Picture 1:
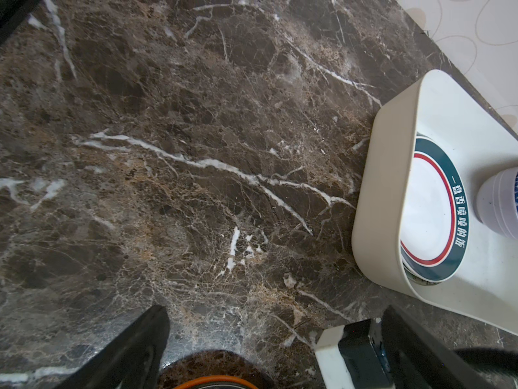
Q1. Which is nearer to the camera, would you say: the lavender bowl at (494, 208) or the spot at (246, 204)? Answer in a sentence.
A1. It looks like the spot at (246, 204) is nearer.

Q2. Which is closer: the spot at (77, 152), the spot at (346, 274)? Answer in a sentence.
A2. The spot at (77, 152) is nearer.

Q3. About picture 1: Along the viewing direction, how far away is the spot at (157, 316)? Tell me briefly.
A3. Estimated at 9.0 centimetres.

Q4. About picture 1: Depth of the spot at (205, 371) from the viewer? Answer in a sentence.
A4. It's about 19.9 centimetres away.

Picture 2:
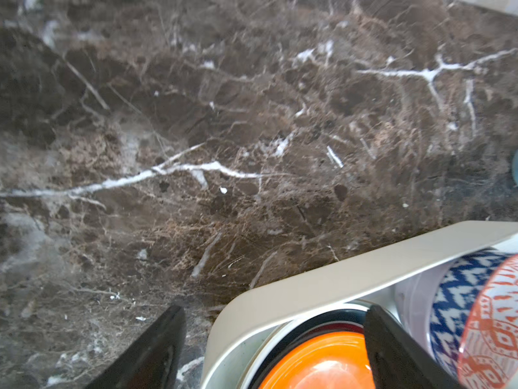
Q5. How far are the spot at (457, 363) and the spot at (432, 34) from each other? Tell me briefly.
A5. 32.1 centimetres

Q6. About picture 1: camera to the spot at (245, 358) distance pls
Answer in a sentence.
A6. It's 21.1 centimetres away.

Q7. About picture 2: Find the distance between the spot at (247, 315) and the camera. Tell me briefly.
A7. 14.9 centimetres from the camera.

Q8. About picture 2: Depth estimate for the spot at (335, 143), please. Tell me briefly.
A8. 22.5 centimetres from the camera.

